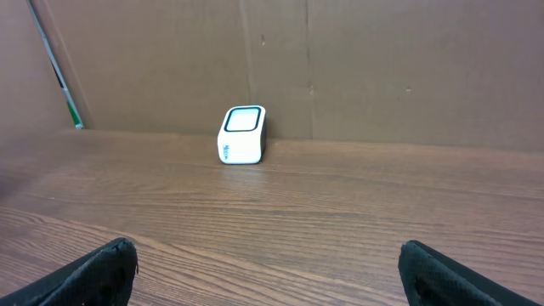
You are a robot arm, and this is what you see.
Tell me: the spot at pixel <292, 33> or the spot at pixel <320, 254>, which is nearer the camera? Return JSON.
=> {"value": "spot at pixel <320, 254>"}
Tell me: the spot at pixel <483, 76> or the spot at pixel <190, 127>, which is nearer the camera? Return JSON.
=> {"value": "spot at pixel <483, 76>"}
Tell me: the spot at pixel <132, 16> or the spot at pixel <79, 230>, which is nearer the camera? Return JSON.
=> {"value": "spot at pixel <79, 230>"}
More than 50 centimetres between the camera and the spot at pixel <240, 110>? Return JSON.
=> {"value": true}
